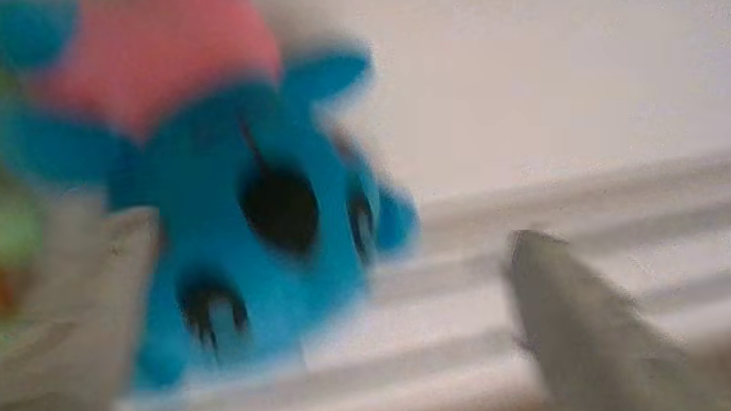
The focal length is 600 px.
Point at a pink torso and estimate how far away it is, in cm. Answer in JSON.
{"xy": [177, 35], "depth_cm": 22.0}
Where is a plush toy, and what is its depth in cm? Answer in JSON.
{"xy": [169, 113], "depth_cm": 20.9}
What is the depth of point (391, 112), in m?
0.31
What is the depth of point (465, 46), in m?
0.32
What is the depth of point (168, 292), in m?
0.20
